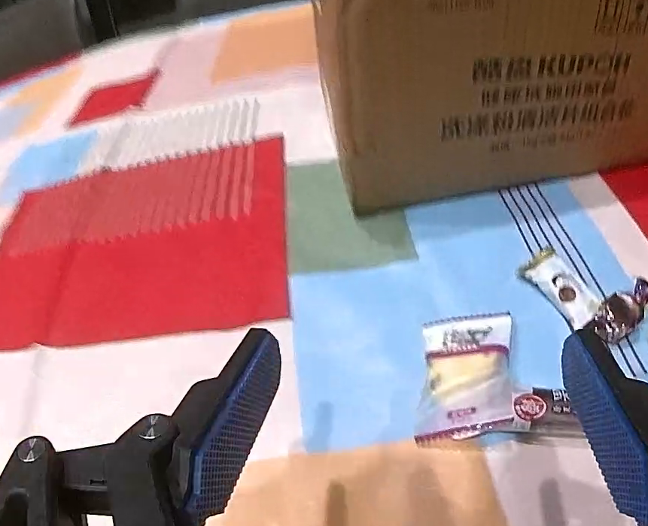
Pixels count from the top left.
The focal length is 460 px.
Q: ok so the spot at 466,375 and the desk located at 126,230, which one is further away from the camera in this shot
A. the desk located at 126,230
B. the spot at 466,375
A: A. the desk located at 126,230
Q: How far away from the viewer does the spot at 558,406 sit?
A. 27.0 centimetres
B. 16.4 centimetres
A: B. 16.4 centimetres
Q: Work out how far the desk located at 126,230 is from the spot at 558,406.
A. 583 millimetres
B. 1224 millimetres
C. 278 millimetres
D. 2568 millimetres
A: C. 278 millimetres
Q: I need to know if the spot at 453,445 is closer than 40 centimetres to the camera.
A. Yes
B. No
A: A. Yes
